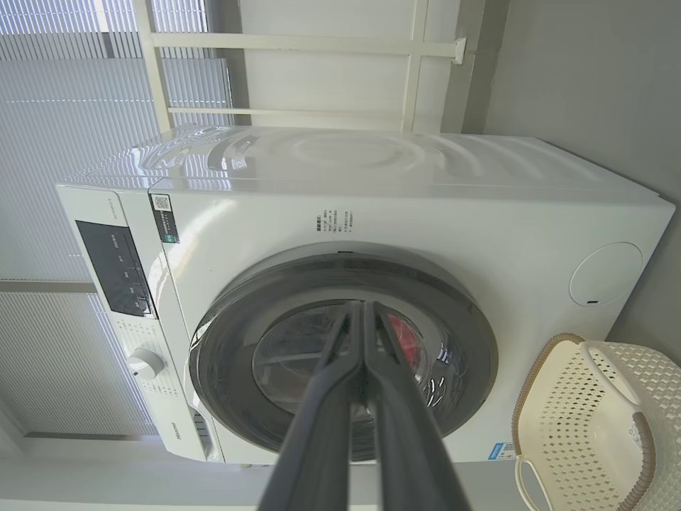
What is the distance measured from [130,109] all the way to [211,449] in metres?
1.029

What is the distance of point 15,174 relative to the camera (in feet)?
3.854

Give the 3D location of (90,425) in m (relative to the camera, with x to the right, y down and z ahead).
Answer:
(-1.289, 0.877, 1.770)

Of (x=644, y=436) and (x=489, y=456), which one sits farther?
(x=489, y=456)

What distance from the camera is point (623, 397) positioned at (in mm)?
357

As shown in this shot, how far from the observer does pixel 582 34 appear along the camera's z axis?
1.980 ft

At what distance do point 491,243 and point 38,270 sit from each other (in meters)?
1.663

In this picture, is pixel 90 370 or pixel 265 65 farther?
pixel 90 370

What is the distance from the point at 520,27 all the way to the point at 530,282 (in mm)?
696

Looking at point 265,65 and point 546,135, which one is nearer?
point 546,135

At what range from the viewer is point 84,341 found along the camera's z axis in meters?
1.503

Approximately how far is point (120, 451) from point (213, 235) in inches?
75.70

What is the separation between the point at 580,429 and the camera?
1.873ft

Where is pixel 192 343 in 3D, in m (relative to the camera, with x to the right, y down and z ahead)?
(-0.207, 0.124, 0.488)

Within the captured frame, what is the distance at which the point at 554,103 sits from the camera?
2.239 ft

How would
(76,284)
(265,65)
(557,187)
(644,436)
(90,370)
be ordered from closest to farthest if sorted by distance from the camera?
(644,436) → (557,187) → (265,65) → (76,284) → (90,370)

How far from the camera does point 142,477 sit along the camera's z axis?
1.638m

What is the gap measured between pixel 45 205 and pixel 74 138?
0.289 meters

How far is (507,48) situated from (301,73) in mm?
575

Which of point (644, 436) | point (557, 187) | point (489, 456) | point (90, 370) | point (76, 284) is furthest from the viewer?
point (90, 370)

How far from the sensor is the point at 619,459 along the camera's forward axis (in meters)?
0.515

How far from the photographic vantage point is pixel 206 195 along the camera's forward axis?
410 millimetres

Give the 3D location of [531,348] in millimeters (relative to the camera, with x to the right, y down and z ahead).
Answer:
(303, 147, 534)
